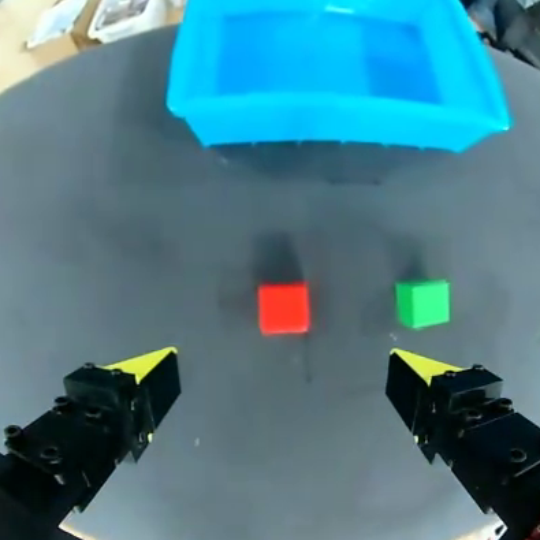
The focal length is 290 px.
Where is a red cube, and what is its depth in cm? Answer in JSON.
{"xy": [285, 302], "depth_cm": 17.7}
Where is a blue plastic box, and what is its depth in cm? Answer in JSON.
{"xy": [302, 48], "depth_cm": 21.4}
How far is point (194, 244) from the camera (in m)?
0.206
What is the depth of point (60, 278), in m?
0.198
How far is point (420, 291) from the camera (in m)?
0.179
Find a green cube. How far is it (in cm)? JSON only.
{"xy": [421, 301], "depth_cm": 17.9}
